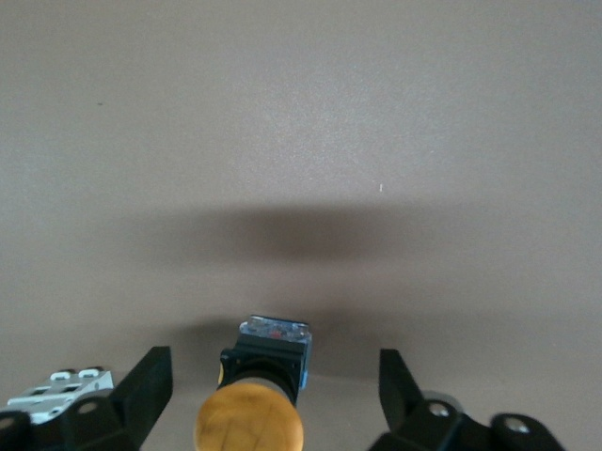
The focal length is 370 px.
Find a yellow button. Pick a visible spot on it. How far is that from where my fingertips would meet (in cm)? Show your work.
Where the fingertips would meet: pixel (279, 359), depth ≈ 16.4 cm
Yellow button: pixel (251, 423), depth ≈ 12.3 cm
Ahead = object depth − fingertip depth = 12.3 − 16.4 = -4.1 cm
Right of the fingertips ≈ -0.7 cm
Down from the fingertips ≈ 0.7 cm
Distance = √(ahead² + right² + down²) = √((-4.1)² + (-0.7)² + 0.7²) = 4.2 cm
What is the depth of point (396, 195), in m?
0.188
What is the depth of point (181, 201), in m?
0.194
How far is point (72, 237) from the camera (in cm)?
19.9
